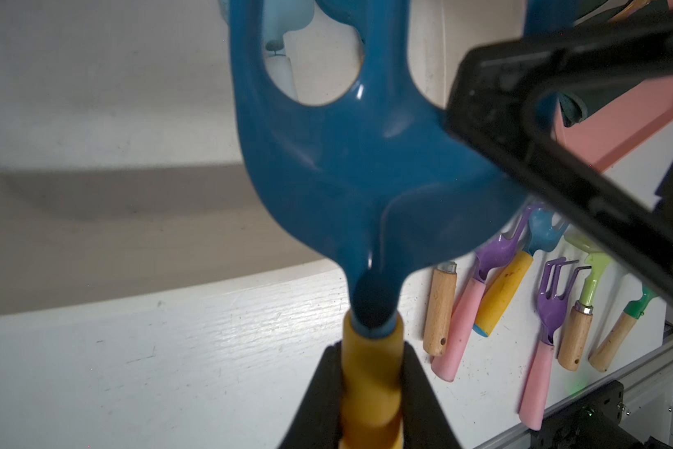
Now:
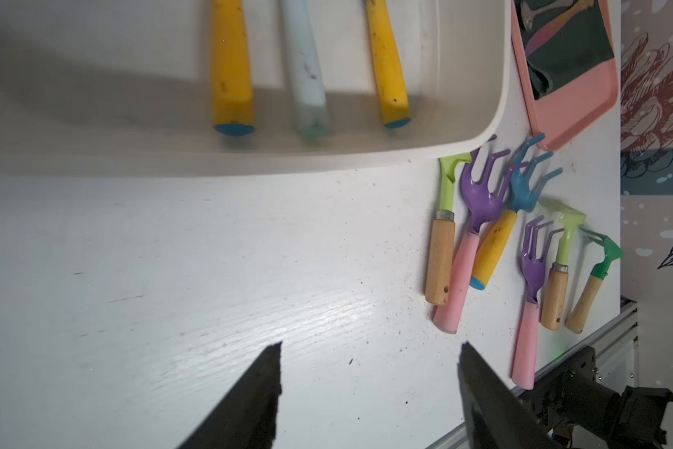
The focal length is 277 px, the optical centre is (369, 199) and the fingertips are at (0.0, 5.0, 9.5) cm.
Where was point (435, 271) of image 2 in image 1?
[433, 322]
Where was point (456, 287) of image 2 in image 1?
[455, 337]
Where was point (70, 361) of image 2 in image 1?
[97, 410]
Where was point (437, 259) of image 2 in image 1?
[435, 311]
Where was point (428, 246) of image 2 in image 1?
[428, 294]
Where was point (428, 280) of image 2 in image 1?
[426, 327]
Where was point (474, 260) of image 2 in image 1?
[478, 308]
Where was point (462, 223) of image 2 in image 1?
[468, 268]
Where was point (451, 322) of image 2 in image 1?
[448, 372]
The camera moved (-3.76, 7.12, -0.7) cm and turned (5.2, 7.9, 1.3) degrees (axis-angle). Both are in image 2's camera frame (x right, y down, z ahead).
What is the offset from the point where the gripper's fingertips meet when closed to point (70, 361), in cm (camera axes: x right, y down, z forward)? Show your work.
In image 1: (97, 410)
Lens distortion: small
With the camera's turn undone = (97, 410) rotated by (-5.2, -7.9, -1.3) degrees = (-15, 505)
Disparity in y = 505 - 361 = 144 px
Pixels from centre = 505 - 199 = 306 px
Depth = (focal length * move down - pixels from centre * move ahead) / disparity = (277 * 7.12 - 306 * (-0.7)) / 144 = (1972.24 - (-214.2)) / 144 = 2186.44 / 144 = 15.2 cm
Right of the camera ≈ -16.5 cm
Down from the camera ≈ 8.5 cm
From the fingertips = (right, down, depth) - fingertips = (-16.5, 8.5, 15.2) - (0.0, 5.0, 9.5) = (-16.5, 3.5, 5.7) cm
Between the fingers? no
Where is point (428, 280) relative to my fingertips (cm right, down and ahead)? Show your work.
In image 1: (426, 327)
Lens distortion: small
With the camera's turn undone = (426, 327) rotated by (-5.2, -7.9, -1.3) degrees = (392, 355)
Disparity in y = 355 - 280 = 75 px
Pixels from centre = 355 - 199 = 156 px
Depth = (focal length * move down - pixels from centre * move ahead) / disparity = (277 * 7.12 - 156 * (-0.7)) / 75 = (1972.24 - (-109.2)) / 75 = 2081.44 / 75 = 27.8 cm
Right of the camera ≈ 5.9 cm
Down from the camera ≈ 7.6 cm
From the fingertips = (right, down, depth) - fingertips = (5.9, 7.6, 27.8) - (0.0, 5.0, 9.5) = (5.9, 2.6, 18.3) cm
Between the fingers? no
